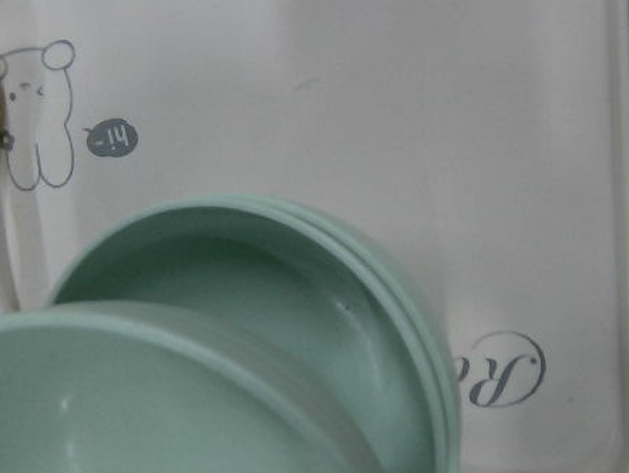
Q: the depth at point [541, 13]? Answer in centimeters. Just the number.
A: 19.8
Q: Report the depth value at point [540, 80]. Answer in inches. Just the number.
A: 7.9
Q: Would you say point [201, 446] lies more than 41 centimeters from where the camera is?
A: no
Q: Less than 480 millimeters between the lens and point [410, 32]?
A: yes
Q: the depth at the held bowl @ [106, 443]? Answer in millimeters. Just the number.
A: 184
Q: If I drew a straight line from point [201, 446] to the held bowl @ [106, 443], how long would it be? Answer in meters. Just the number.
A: 0.027
